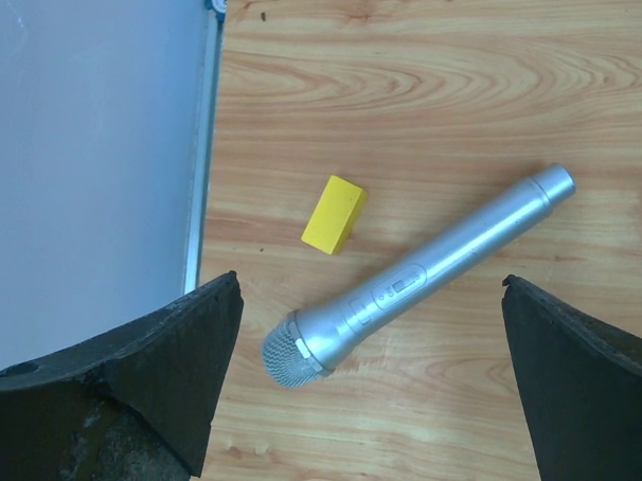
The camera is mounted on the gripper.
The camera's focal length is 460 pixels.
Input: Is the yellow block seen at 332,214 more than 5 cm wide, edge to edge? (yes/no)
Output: no
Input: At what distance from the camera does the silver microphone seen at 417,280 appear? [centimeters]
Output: 29.5 cm
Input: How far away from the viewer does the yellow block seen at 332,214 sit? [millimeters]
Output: 314 mm
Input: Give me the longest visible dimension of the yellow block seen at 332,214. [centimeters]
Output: 5.1 cm
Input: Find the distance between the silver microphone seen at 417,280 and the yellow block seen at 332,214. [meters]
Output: 0.074 m
